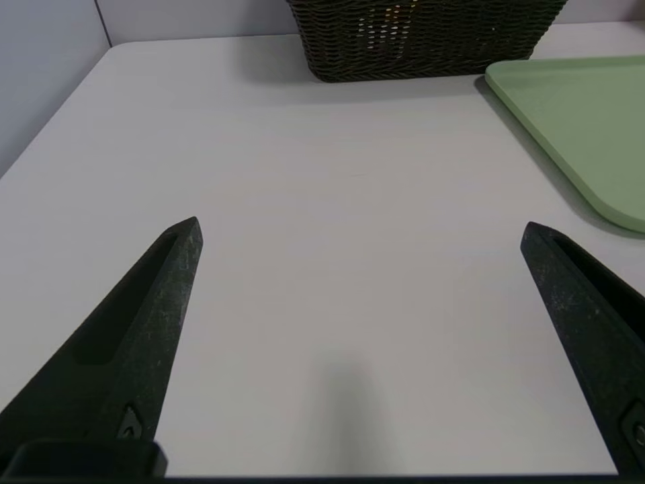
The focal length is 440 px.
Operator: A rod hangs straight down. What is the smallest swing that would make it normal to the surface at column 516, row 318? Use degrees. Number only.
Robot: 0
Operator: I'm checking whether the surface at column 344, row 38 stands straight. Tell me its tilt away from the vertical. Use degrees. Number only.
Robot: 20
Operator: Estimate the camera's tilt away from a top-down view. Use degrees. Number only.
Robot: 48
